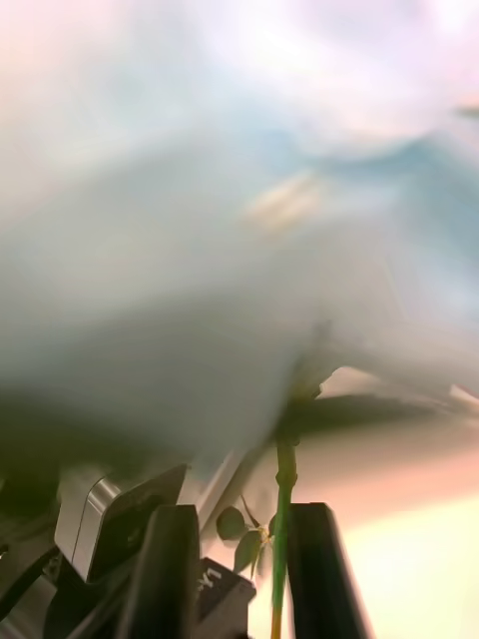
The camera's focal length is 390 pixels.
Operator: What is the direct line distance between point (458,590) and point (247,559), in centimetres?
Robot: 25.3 centimetres
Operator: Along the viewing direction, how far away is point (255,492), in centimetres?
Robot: 56.6 centimetres
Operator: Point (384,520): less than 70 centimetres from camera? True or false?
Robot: true
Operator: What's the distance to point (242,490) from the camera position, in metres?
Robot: 0.586 metres
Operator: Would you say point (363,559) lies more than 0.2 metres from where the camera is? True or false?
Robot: true
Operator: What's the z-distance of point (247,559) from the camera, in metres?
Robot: 0.489 metres
